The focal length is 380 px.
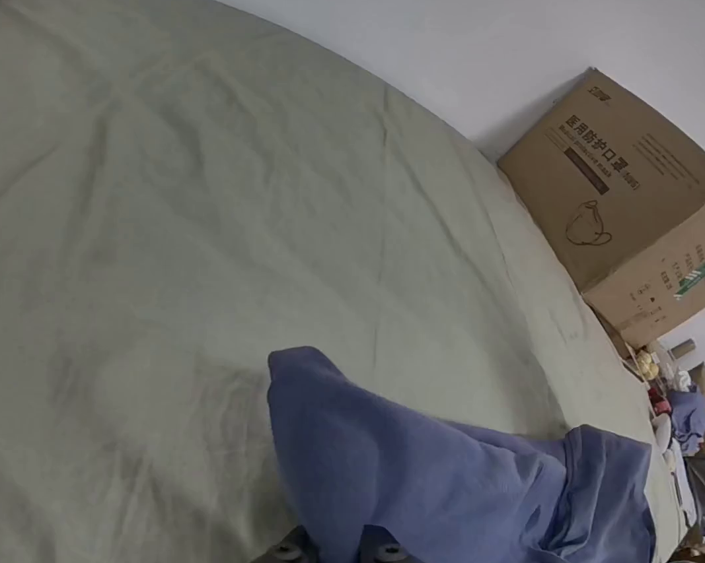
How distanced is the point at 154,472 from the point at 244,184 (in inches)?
8.27

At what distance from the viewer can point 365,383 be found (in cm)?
21.2

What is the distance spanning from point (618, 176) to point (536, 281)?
0.533 metres

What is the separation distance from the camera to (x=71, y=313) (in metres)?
0.137

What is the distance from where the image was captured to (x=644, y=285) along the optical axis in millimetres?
779

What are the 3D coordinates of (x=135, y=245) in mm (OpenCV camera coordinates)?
(-115, -24, 181)

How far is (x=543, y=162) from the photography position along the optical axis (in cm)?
103.7

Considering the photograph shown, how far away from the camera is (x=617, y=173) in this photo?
0.809 m

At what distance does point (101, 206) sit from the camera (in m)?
0.183

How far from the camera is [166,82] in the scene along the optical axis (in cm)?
31.4

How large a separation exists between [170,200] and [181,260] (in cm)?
5.1

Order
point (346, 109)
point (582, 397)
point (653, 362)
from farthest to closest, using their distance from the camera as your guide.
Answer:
1. point (653, 362)
2. point (346, 109)
3. point (582, 397)

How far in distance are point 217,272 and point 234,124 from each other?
0.189 meters

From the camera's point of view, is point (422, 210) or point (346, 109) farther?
point (346, 109)

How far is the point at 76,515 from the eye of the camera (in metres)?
0.089

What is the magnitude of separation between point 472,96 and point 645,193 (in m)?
0.564

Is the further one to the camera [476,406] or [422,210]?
[422,210]

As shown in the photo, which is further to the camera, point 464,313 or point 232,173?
point 464,313

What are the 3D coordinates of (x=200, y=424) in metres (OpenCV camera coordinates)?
(-0.065, 0.059, 0.142)

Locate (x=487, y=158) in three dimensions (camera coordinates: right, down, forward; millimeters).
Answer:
(435, -421, 1163)

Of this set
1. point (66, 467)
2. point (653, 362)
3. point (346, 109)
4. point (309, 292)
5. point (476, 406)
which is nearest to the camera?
point (66, 467)

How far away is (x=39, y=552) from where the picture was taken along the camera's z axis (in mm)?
72

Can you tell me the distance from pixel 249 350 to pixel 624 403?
0.718m
